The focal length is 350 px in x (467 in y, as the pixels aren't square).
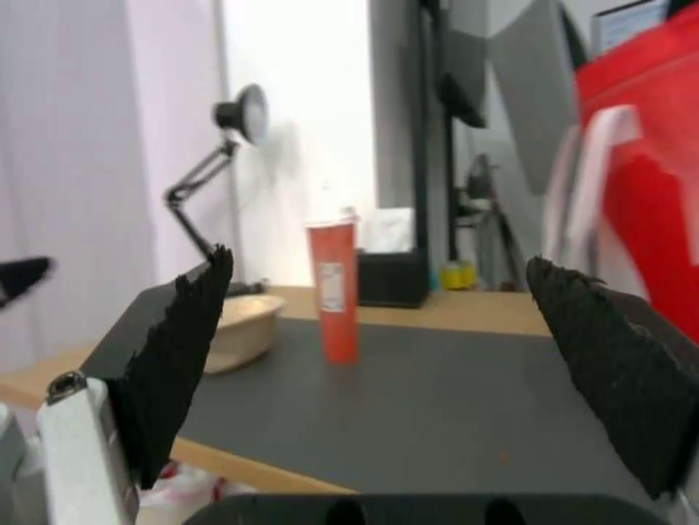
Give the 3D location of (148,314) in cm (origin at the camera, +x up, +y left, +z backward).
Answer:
(-1.0, 4.8, -8.4)

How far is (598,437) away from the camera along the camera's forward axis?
365 millimetres

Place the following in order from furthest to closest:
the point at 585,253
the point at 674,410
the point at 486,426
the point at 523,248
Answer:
the point at 523,248 → the point at 486,426 → the point at 585,253 → the point at 674,410

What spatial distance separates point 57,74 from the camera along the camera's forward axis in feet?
3.568

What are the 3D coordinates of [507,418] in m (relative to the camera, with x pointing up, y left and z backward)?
(-0.136, -0.182, -0.407)

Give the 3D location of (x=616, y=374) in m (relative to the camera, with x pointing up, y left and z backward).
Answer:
(-0.021, -0.066, -0.087)

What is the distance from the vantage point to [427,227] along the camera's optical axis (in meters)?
1.082

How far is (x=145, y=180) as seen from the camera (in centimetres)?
134.7

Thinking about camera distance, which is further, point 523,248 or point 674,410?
point 523,248

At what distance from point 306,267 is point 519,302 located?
62.6cm

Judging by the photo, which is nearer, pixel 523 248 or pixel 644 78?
pixel 644 78

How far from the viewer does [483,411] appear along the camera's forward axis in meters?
0.422

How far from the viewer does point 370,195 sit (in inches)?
39.77

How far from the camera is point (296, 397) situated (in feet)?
1.605

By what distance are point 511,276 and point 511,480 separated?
8.882ft

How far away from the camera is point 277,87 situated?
1.109 meters

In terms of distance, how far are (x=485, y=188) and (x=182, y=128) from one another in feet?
6.662

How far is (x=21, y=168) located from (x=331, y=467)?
119.0cm

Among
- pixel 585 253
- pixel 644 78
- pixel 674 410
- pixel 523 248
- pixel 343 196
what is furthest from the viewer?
pixel 523 248

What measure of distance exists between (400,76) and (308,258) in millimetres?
540

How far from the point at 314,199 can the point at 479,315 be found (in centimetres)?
57.6

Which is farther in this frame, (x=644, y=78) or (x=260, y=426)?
(x=260, y=426)

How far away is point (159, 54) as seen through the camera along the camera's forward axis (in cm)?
125.5
